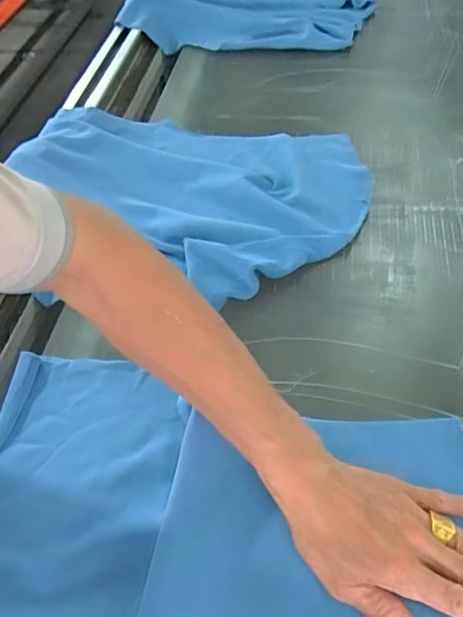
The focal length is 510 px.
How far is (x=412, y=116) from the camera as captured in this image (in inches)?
27.27

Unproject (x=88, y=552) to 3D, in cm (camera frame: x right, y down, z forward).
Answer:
(-10.7, 18.3, 41.1)

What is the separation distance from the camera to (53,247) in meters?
0.310

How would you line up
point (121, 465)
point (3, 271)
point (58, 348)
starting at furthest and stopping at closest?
point (58, 348)
point (121, 465)
point (3, 271)

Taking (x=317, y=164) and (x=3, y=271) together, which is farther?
(x=317, y=164)

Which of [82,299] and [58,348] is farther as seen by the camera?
[58,348]

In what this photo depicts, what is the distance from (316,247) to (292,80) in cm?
36.7

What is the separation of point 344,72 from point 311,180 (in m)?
0.273

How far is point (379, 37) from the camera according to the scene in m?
0.833

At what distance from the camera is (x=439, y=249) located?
548mm

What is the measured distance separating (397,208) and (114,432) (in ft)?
1.292

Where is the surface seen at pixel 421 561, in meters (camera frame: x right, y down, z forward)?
(0.129, 0.169, 0.354)

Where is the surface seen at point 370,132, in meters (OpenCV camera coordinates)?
(0.192, -0.244, 0.681)

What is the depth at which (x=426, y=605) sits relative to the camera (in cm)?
35.1

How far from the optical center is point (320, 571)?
35.7cm

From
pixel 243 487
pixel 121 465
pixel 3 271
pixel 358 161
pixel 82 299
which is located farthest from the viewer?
pixel 358 161

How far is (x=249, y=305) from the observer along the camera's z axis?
526 millimetres

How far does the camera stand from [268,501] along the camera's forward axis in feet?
1.300

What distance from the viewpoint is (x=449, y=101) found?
27.94 inches

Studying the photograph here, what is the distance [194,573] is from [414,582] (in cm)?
15.1

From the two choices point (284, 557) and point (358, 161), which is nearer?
point (284, 557)

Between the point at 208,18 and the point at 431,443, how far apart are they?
2.682 ft

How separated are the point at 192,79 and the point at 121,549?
69.3 centimetres
